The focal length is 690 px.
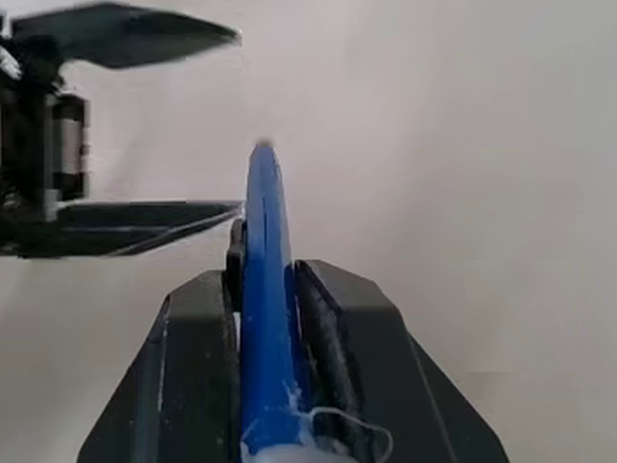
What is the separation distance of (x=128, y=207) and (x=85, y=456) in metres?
0.138

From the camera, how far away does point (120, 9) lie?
19.9 cm

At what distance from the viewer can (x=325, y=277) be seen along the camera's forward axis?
0.085 m

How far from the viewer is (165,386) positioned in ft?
0.216

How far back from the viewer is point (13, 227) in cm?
19.2

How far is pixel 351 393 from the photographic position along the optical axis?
0.067 metres

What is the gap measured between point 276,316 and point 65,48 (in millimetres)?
160

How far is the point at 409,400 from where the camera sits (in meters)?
0.068

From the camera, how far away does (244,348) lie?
7.2cm

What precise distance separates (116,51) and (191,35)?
0.081 ft

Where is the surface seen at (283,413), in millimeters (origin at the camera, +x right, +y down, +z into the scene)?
(-2, 17, 65)

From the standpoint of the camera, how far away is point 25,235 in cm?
19.2

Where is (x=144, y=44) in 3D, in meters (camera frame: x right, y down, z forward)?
(-0.051, -0.058, 0.209)

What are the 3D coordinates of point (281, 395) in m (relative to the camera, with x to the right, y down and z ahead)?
(-0.003, 0.016, 0.066)

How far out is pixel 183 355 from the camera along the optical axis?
6.9cm
